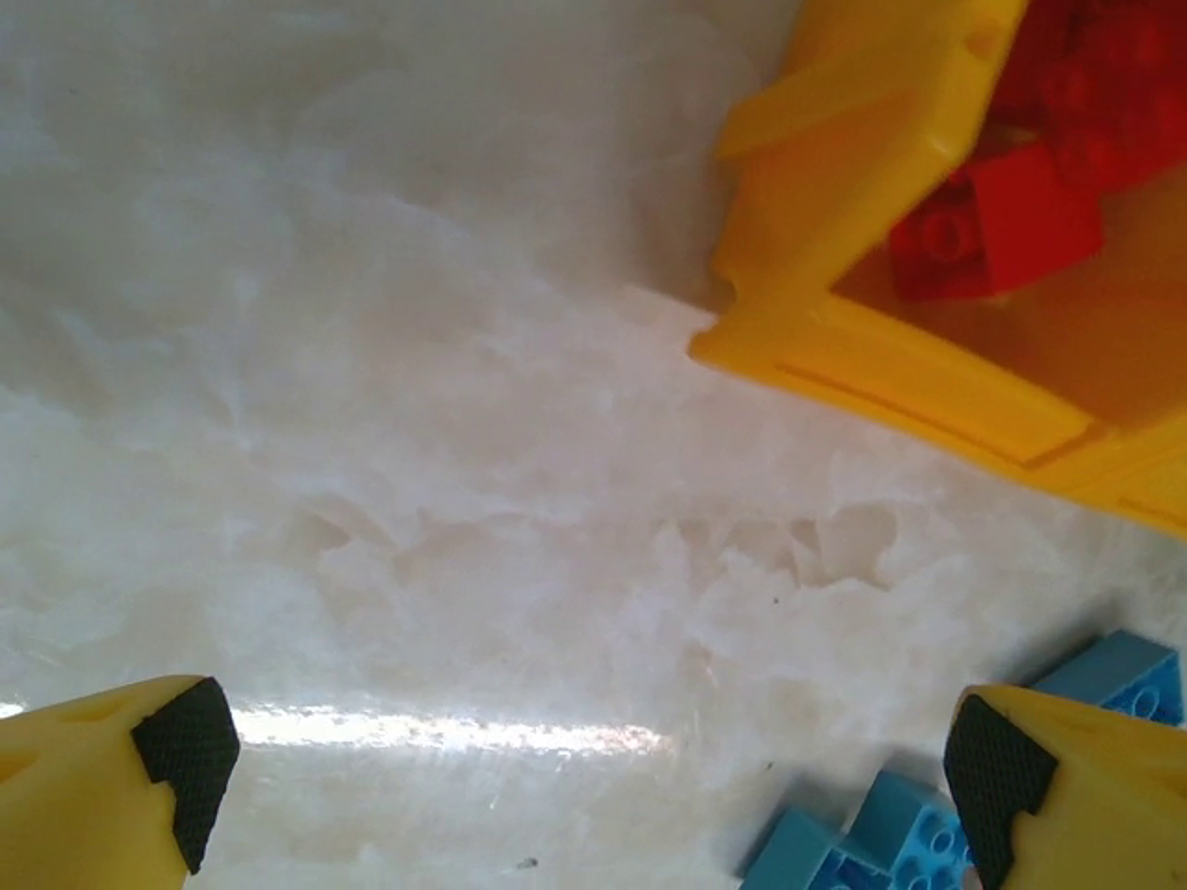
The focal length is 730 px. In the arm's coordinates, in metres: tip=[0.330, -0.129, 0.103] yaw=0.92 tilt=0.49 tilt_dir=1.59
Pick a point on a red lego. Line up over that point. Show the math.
Red lego: pixel (1004, 223)
Where the gripper would land: (442, 538)
Gap right in the picture ≈ 0.131 m
Gap up in the picture ≈ 0.077 m
Picture right, in the arm's axes = (cos(yaw), sin(yaw)) = (cos(0.92), sin(0.92)) = (0.606, 0.796)
Picture up, in the arm's axes = (-sin(yaw), cos(yaw)) = (-0.796, 0.606)
Move = gap right * picture right + gap up * picture up = 0.131 * (0.606, 0.796) + 0.077 * (-0.796, 0.606) = (0.018, 0.151) m
Goal = tip + move = (0.330, -0.129) + (0.018, 0.151) = (0.348, 0.022) m
Length of the move = sqrt(0.018^2 + 0.151^2) = 0.152 m
Lined up already (within 0.02 m)? 0.152 >= 0.02, so no
